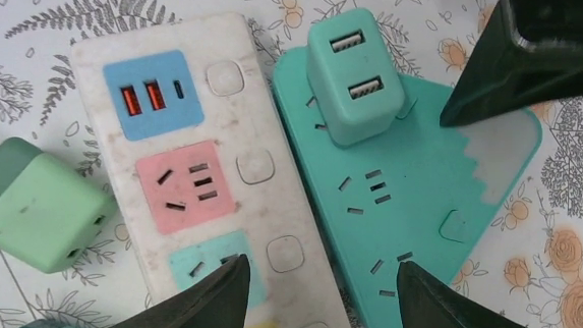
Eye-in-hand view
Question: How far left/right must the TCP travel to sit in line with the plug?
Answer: 0.4 inches to the right

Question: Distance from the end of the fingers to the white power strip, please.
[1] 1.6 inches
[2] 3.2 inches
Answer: 2

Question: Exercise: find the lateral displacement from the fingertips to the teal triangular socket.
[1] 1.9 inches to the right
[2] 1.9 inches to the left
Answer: 1

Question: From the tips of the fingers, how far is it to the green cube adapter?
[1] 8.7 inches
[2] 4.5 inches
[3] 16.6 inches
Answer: 2

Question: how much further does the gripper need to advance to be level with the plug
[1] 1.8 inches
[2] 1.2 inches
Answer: 1

